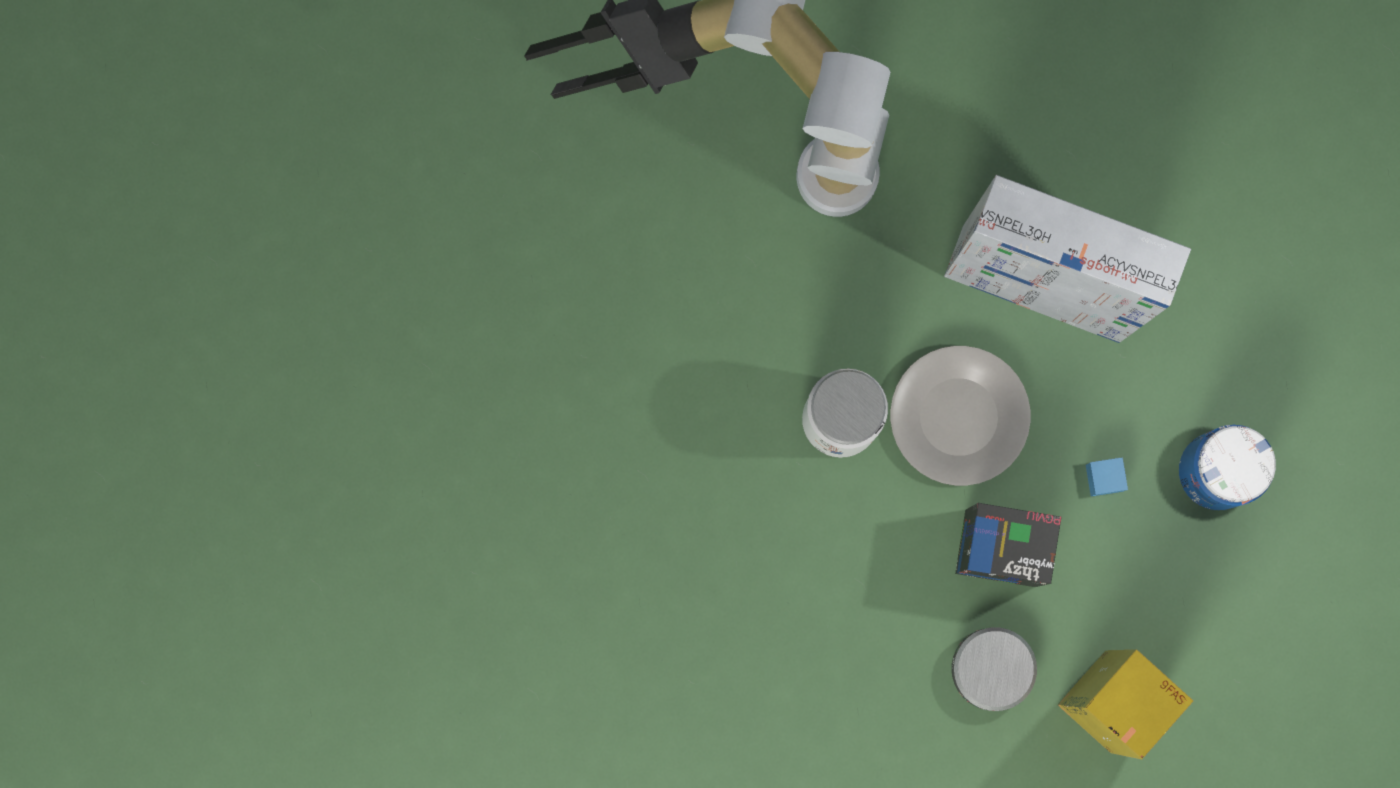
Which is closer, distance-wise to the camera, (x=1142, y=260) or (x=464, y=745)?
(x=1142, y=260)

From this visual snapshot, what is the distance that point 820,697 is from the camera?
2.747 meters

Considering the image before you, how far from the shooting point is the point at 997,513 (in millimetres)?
2645

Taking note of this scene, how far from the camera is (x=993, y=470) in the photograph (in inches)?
108.43

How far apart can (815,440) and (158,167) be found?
74.9 centimetres

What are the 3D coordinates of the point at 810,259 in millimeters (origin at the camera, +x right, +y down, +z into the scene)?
(116, -141, 2793)

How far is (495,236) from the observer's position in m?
2.793

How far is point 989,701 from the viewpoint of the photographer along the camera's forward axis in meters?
2.713

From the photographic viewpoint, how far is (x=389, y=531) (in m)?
2.761

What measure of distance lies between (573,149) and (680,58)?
29.1cm

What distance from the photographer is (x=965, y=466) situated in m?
2.762

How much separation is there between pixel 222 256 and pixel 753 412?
58.0cm

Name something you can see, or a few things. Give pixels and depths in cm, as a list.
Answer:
- jar (1227, 467): 266.6 cm

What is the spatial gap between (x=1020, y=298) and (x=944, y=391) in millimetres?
125

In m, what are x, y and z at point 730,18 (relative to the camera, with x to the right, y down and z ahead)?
(0.028, -0.350, 2.482)

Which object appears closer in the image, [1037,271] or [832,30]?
[1037,271]

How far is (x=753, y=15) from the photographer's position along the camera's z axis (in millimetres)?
2460

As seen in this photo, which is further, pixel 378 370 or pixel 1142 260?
pixel 378 370
